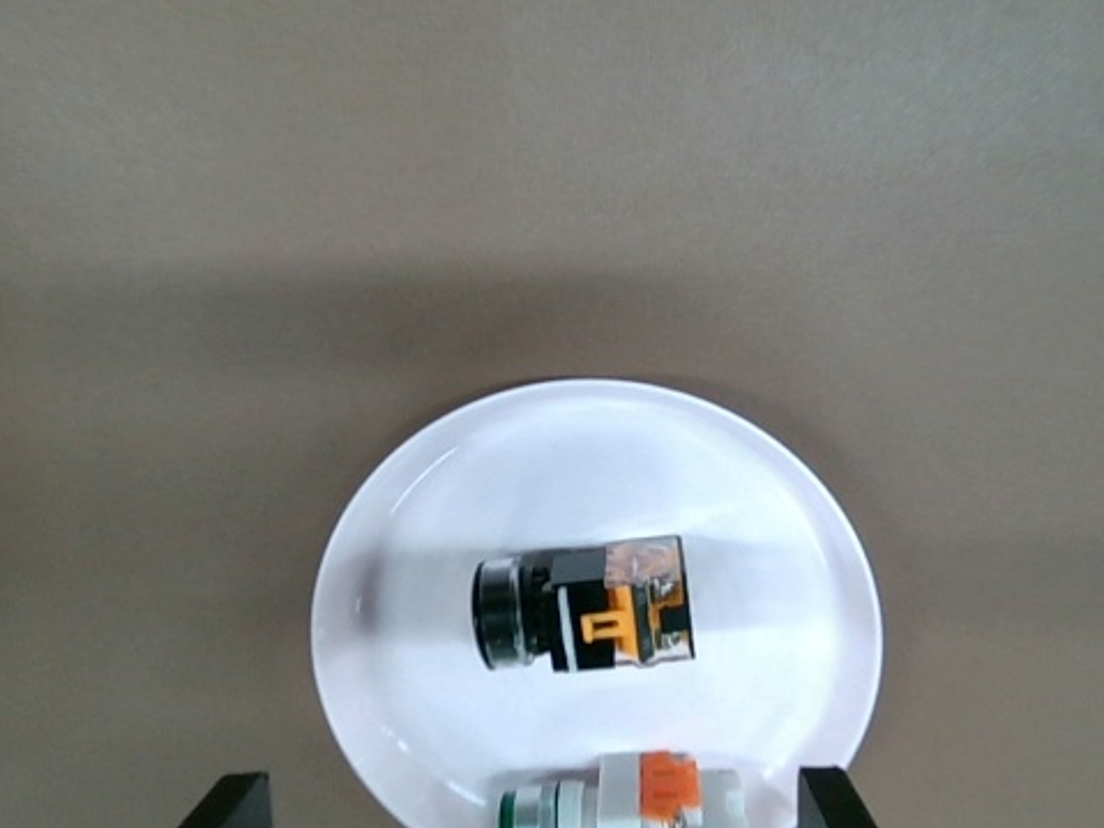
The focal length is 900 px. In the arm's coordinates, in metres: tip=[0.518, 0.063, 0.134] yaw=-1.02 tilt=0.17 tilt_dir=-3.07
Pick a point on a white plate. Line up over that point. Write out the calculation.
White plate: pixel (570, 462)
Where the gripper would land: (582, 553)
Offset right in the image ≈ -0.005 m
Offset up in the image ≈ 0.025 m
Image right, in the arm's axes = (cos(yaw), sin(yaw)) = (cos(-1.02), sin(-1.02)) = (0.523, -0.852)
Image up, in the arm's axes = (-sin(yaw), cos(yaw)) = (0.852, 0.523)
Move = offset right × image right + offset up × image up = -0.005 × (0.523, -0.852) + 0.025 × (0.852, 0.523) = (0.019, 0.017) m
New position = tip + move = (0.518, 0.063) + (0.019, 0.017) = (0.537, 0.080) m
Distance to move = √(0.019² + 0.017²) = 0.025 m
Lined up already (within 0.02 m)? 0.025 ≥ 0.02, so no
